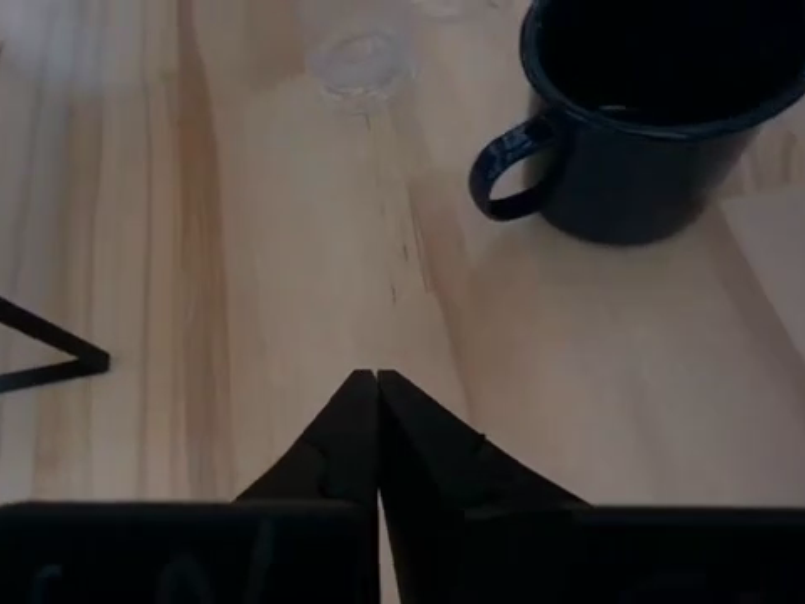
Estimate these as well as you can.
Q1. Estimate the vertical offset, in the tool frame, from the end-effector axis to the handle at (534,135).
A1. up by 4.6 centimetres

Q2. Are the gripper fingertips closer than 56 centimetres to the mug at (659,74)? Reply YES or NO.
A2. YES

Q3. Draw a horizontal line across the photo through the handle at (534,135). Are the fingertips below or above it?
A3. below

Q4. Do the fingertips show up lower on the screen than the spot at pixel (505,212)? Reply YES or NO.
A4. YES

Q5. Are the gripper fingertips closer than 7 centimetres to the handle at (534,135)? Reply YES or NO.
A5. NO

